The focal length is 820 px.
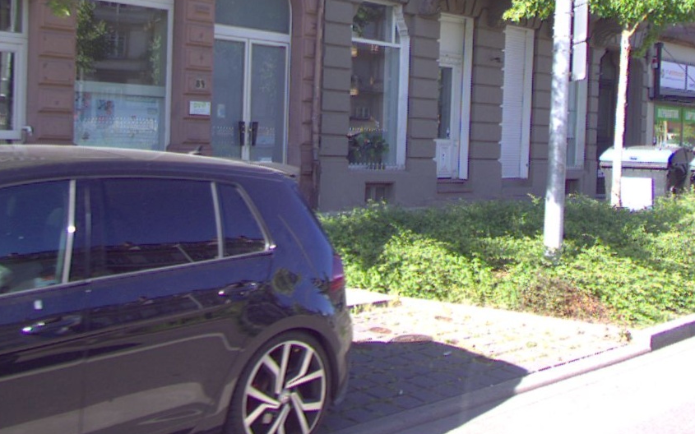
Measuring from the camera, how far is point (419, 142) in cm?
1611

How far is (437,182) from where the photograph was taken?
650 inches

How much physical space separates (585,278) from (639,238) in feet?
4.17

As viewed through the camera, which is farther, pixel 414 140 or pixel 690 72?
pixel 690 72

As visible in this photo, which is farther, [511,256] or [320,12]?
[320,12]

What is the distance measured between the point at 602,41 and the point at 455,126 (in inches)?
212

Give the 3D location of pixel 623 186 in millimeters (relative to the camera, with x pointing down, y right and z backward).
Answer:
(-462, 4184, -12883)

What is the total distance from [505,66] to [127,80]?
30.6ft

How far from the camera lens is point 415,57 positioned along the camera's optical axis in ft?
52.2

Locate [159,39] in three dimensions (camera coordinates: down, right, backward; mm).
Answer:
(-2717, -2999, -12655)

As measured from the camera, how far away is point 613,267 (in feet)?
25.9

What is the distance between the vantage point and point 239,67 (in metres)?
13.3

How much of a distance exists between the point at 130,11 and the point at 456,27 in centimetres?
705

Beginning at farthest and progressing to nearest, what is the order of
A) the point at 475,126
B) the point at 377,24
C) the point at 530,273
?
the point at 377,24 > the point at 475,126 > the point at 530,273

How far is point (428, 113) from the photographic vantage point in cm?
1624

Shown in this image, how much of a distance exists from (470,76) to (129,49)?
24.1ft

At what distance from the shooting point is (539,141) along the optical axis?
747 inches

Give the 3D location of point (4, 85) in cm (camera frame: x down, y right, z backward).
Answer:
(-192, -520, -1190)

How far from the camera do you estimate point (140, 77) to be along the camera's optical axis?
13425mm

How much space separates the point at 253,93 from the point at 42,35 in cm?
398

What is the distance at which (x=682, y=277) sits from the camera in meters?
7.91

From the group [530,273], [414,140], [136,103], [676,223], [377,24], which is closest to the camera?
[530,273]

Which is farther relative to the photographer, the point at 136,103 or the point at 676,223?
the point at 136,103
